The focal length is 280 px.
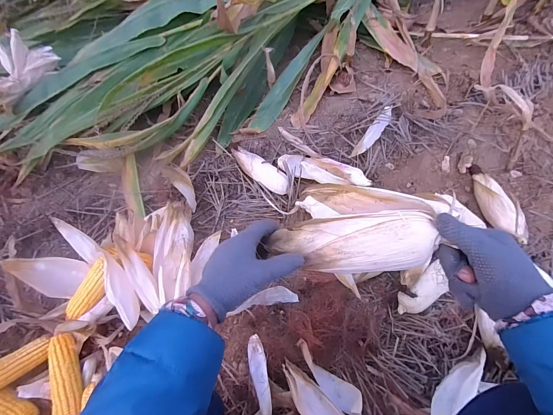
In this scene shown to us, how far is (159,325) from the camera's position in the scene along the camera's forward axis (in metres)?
0.260

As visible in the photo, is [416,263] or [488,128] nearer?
[416,263]

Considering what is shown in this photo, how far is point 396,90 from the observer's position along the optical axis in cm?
98.5

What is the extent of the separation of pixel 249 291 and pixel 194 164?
648 millimetres

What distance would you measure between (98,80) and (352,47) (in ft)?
2.819

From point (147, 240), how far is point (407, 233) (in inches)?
24.94

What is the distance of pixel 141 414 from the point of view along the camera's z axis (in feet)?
0.696

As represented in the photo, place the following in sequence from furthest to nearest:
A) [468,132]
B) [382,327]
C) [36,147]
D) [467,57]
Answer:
[467,57], [468,132], [36,147], [382,327]

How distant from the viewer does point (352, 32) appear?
966mm

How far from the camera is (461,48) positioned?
112.9cm

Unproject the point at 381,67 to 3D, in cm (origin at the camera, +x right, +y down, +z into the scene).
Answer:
(41.2, -55.0, 109.4)

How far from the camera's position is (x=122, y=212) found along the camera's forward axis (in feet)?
2.496

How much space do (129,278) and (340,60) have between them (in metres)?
0.995

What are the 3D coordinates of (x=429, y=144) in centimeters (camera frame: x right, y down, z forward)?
(49.1, -20.1, 89.5)

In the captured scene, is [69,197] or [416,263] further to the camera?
[69,197]

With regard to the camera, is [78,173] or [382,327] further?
[78,173]

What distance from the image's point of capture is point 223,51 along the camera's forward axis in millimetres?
937

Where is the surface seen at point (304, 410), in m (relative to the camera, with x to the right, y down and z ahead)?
(0.055, 0.397, 0.546)

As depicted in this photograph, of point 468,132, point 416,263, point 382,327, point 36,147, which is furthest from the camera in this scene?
point 468,132

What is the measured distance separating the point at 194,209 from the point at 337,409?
0.606 m

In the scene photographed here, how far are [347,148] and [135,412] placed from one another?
0.884 meters

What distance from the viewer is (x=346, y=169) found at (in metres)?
0.825

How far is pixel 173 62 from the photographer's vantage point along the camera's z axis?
0.907m
